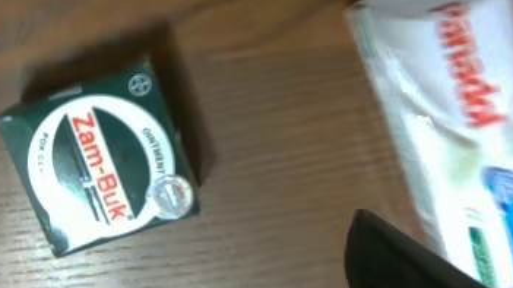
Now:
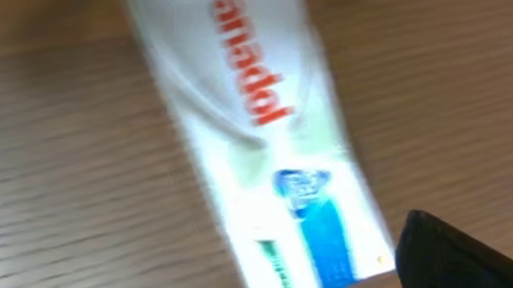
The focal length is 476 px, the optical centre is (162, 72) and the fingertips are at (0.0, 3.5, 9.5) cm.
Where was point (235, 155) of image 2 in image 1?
[449, 152]
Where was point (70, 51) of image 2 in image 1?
[296, 56]
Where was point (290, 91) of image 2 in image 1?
[504, 100]
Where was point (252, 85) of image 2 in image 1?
[469, 93]
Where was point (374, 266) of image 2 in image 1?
out of view
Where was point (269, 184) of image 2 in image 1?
[479, 179]
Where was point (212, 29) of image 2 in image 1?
[436, 45]
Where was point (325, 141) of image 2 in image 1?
out of view
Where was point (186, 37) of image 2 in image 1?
[412, 50]
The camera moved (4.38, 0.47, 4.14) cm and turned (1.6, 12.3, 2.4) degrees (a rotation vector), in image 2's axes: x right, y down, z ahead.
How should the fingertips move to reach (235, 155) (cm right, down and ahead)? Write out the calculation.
Match in image 1: (449, 152)
Lens distortion: small
With the camera's turn undone = (449, 152) rotated by (-1.6, -12.3, -2.4) degrees = (328, 148)
Parallax in x = 328 - 235 = 93 px
Pixels from centre = 328 - 162 = 166 px
Depth = (focal length * move right - pixels from centre * move ahead) / parallax = (476 * 4.38 - 166 * 4.14) / 93 = (2084.88 - 687.24) / 93 = 1397.64 / 93 = 15.0 cm
Right of the camera = (x - centre x) * depth / focal length = (235 - 162) * 15.0 / 476 = 2.3 cm
Down from the camera = (y - centre y) * depth / focal length = (155 - 72) * 15.0 / 476 = 2.6 cm
Offset = (right, down, depth) - fingertips = (2.3, 2.6, 15.0) - (0.0, 3.5, 9.5) = (2.3, -0.9, 5.5) cm
Would the fingertips close on that exact spot? no
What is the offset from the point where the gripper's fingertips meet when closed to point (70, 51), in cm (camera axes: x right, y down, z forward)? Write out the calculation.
Match in image 1: (296, 56)
Lens distortion: small
With the camera's turn undone = (296, 56) rotated by (-1.6, -12.3, -2.4) degrees = (190, 66)
Parallax in x = 190 - 70 = 120 px
Pixels from centre = 190 - 162 = 28 px
Depth = (focal length * move right - pixels from centre * move ahead) / parallax = (476 * 4.38 - 28 * 4.14) / 120 = (2084.88 - 115.92) / 120 = 1968.96 / 120 = 16.4 cm
Right of the camera = (x - centre x) * depth / focal length = (70 - 162) * 16.4 / 476 = -3.2 cm
Down from the camera = (y - centre y) * depth / focal length = (51 - 72) * 16.4 / 476 = -0.7 cm
Offset = (right, down, depth) - fingertips = (-3.2, -0.7, 16.4) - (0.0, 3.5, 9.5) = (-3.2, -4.2, 6.9) cm
Would the fingertips close on that exact spot? no
